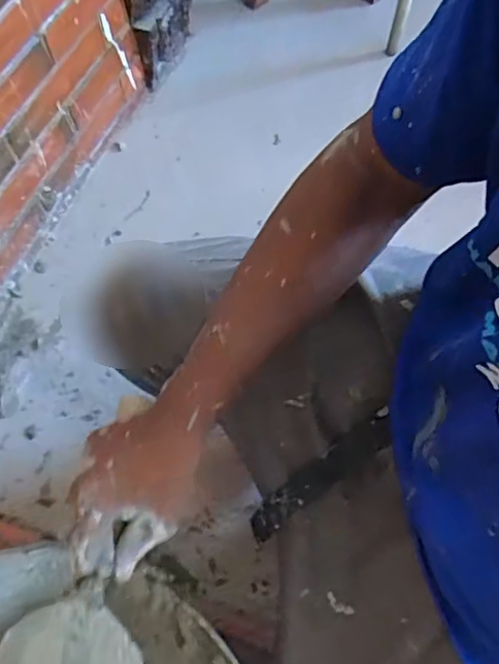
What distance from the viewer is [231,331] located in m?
0.469

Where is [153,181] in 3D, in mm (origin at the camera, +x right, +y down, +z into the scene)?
(-150, -233, 969)

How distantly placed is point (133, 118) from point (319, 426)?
2.213ft

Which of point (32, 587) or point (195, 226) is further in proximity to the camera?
point (195, 226)

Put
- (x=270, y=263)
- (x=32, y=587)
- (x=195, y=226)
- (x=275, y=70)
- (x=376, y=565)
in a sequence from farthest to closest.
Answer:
(x=275, y=70)
(x=195, y=226)
(x=32, y=587)
(x=376, y=565)
(x=270, y=263)

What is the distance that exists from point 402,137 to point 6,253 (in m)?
0.630

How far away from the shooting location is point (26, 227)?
87.8 cm

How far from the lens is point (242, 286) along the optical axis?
469 millimetres

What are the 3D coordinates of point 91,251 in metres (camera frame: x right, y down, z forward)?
(-0.234, -0.122, 0.945)

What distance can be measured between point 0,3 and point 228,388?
527mm

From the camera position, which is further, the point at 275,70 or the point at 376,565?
the point at 275,70

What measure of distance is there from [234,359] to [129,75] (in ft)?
2.186

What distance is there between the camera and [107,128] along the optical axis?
38.03 inches

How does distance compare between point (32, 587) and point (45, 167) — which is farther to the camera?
point (45, 167)

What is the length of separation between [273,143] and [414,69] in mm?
659

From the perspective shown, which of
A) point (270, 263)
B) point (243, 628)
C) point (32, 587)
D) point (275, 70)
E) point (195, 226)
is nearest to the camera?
point (270, 263)

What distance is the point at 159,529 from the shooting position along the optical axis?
0.482 metres

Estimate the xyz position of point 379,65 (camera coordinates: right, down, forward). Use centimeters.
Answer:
(22.3, -45.5, 103.0)

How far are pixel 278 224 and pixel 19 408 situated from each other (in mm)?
517

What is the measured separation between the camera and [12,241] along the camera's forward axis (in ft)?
2.793

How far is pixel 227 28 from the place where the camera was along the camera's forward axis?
1.077m

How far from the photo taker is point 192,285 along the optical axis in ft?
1.853

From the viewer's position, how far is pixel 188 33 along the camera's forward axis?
1.060 metres
